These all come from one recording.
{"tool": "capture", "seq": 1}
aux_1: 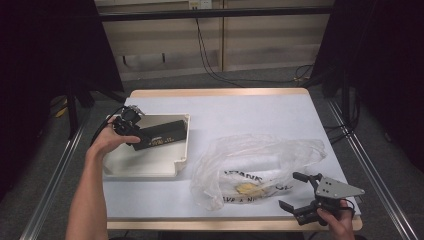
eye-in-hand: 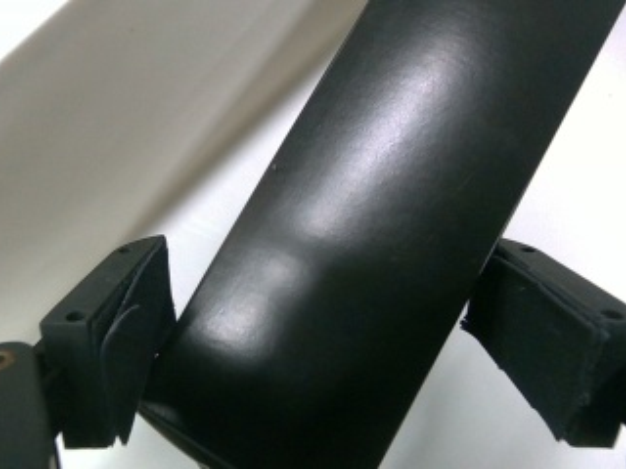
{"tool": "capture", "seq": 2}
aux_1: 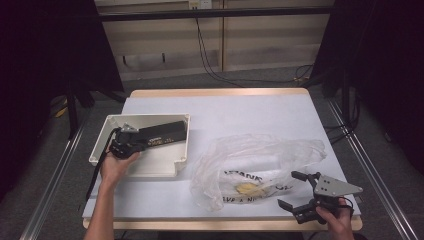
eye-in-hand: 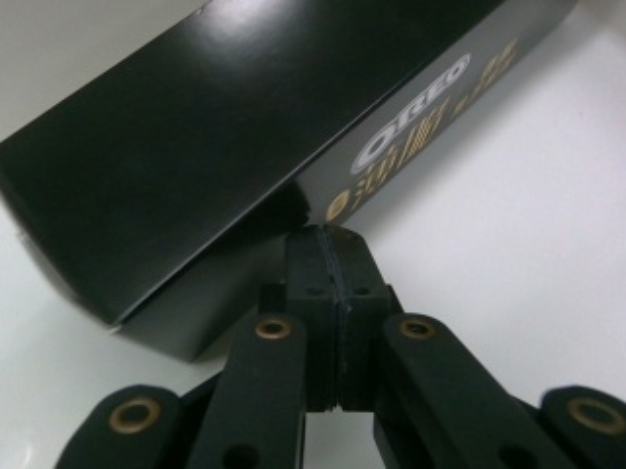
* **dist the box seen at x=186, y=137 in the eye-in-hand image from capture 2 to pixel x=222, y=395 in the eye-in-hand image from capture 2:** 0.06 meters
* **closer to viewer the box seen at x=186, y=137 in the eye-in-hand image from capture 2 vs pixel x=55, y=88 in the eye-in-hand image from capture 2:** The box seen at x=186, y=137 in the eye-in-hand image from capture 2
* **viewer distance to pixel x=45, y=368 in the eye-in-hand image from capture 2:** 0.12 meters
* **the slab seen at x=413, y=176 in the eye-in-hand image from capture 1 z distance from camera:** 0.08 meters
